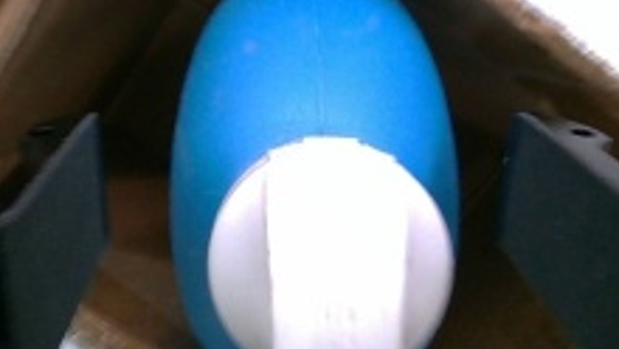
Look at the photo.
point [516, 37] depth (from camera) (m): 0.119
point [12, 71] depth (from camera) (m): 0.109
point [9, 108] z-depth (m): 0.121
